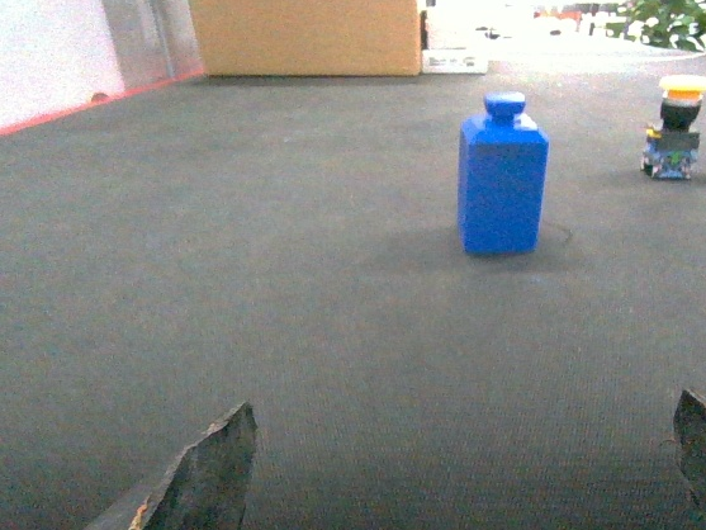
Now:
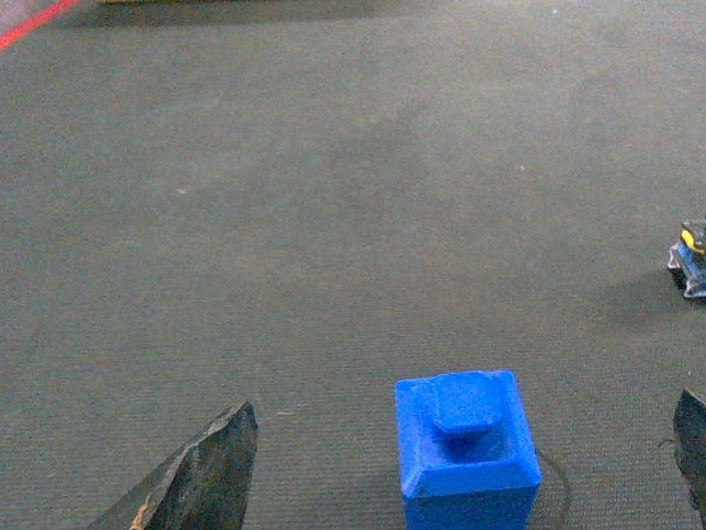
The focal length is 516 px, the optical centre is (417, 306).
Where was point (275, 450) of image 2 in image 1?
[368, 220]
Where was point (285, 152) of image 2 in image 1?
[359, 128]
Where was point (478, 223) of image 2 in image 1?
hidden
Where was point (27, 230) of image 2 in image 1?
[175, 151]
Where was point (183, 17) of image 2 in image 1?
[272, 80]
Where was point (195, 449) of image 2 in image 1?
on the gripper
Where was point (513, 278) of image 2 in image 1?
hidden
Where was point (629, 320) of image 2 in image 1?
[613, 184]
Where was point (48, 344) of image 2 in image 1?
[201, 186]
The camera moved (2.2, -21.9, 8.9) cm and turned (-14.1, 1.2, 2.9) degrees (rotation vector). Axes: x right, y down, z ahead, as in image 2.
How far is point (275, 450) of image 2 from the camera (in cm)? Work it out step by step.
Same point in image 1: (368, 220)
Lens distortion: small
Without the rotation = (368, 220) rotated by (14.1, -1.2, -2.9) degrees = (345, 84)
Shift in y = 84 − 450 = -366 px
Pixels from centre = 84 − 306 = -222 px
Depth = (focal length × move down − pixels from centre × move ahead) / shift = (516 × (-21.9) − (-222) × 8.9) / (-366) = (-11300.4 − (-1975.8)) / (-366) = -9324.6 / (-366) = 25.5 cm
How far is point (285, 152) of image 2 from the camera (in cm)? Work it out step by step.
Same point in image 1: (359, 128)
Lens distortion: small
Without the rotation = (359, 128) rotated by (14.1, -1.2, -2.9) degrees = (326, -27)
Shift in y = -27 − 152 = -179 px
Pixels from centre = -27 − 306 = -333 px
Depth = (focal length × move down − pixels from centre × move ahead) / shift = (516 × (-21.9) − (-333) × 8.9) / (-179) = (-11300.4 − (-2963.7)) / (-179) = -8336.7 / (-179) = 46.6 cm
